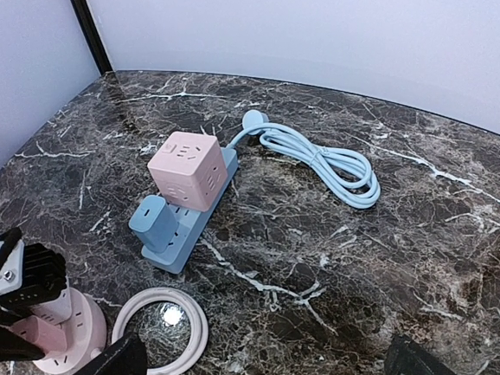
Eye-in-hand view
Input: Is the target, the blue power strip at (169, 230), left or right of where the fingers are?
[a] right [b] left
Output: b
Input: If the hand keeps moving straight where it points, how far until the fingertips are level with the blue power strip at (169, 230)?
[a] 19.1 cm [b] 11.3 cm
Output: a
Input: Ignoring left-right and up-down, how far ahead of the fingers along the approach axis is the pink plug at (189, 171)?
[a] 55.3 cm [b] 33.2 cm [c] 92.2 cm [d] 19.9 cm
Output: d
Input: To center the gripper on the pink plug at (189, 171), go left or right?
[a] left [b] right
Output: a
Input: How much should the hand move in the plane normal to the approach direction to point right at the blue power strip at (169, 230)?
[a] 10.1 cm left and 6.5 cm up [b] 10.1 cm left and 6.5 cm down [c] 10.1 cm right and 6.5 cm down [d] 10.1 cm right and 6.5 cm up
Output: b
